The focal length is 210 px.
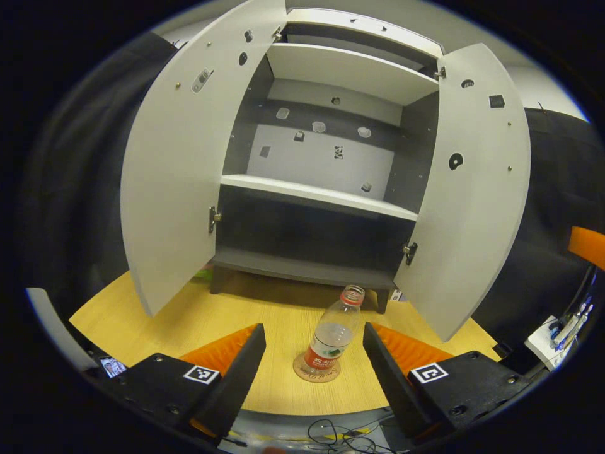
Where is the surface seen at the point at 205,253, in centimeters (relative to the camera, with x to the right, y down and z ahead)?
(-19.5, 5.9, 37.0)

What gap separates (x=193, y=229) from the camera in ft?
1.008

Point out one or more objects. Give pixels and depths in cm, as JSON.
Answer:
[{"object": "cabinet", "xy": [322, 164], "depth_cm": 64.4}, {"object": "wooden bench", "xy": [264, 315], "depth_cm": 41.0}, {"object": "round coaster", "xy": [317, 373], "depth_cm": 25.5}, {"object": "bottle", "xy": [332, 336], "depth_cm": 22.5}]

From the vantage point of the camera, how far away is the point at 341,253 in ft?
1.845

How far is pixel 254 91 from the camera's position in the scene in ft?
1.383

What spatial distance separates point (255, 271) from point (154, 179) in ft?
0.975

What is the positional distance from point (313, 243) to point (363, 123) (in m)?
0.505

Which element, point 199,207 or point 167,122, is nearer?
point 167,122

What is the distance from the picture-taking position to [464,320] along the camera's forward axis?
20.5 cm

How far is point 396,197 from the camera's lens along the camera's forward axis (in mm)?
583

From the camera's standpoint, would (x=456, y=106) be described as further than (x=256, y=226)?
No

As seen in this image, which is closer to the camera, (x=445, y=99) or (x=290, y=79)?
(x=445, y=99)

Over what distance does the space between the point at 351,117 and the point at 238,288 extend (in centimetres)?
71.4

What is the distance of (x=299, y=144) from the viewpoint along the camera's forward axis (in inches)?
24.58

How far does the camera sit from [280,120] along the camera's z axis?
600mm

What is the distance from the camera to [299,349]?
1.081 feet

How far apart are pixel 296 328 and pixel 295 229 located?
0.355 m

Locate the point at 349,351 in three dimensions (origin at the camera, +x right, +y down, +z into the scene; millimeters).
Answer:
(93, 293, 335)
